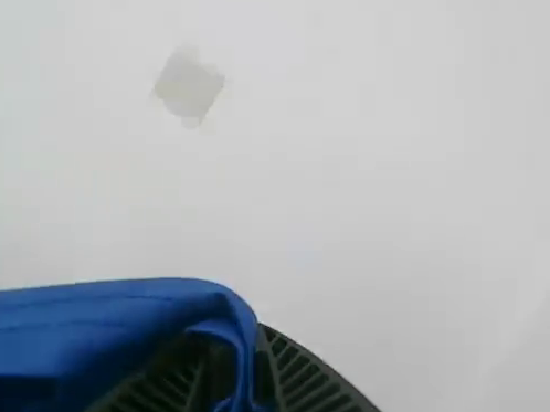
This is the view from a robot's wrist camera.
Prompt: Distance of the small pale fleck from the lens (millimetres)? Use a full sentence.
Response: The camera's distance to the small pale fleck comes out to 525 mm.

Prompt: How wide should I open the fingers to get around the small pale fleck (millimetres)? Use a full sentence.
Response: The physical width of the small pale fleck comes out to 60 mm.

